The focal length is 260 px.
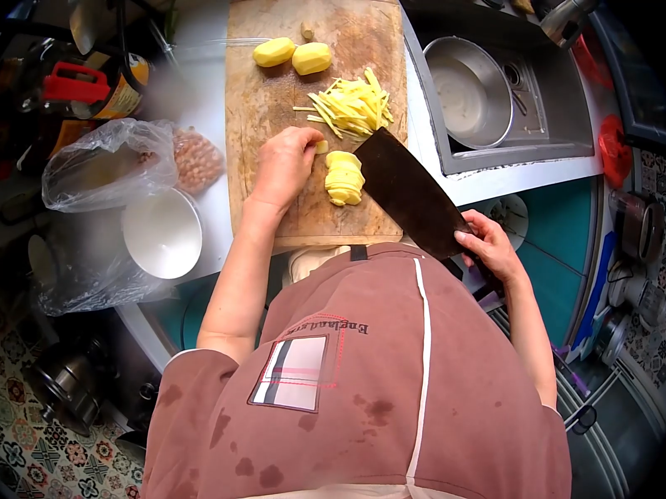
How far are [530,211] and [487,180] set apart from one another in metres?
0.886

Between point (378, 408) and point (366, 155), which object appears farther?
point (366, 155)

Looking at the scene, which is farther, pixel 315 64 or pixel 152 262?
pixel 152 262

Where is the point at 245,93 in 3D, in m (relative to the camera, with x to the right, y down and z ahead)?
(-0.124, -0.235, 0.315)

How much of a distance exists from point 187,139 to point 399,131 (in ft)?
1.107

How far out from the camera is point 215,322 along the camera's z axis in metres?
0.290

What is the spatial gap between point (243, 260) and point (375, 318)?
6.96 inches

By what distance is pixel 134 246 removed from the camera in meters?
0.327

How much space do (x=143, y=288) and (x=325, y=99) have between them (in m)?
0.449

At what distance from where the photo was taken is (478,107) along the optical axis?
54.1 centimetres

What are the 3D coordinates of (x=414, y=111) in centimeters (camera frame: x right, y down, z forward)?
(14.2, -23.7, 37.7)

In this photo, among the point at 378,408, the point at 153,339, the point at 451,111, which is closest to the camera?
the point at 378,408

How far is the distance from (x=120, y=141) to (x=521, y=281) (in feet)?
1.760

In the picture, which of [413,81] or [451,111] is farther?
[451,111]

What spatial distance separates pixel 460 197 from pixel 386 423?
0.426 metres

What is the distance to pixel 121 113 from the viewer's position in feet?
0.763

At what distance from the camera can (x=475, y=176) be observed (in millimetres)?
425

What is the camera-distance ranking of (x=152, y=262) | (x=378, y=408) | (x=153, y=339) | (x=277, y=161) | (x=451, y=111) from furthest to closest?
(x=451, y=111)
(x=153, y=339)
(x=152, y=262)
(x=277, y=161)
(x=378, y=408)

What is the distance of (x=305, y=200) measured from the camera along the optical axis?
0.386m

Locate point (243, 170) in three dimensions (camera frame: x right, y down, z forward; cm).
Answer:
(-13.3, -12.1, 35.9)

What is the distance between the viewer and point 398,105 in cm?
34.5

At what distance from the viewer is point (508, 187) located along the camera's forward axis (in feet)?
1.451

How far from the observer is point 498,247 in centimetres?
30.9
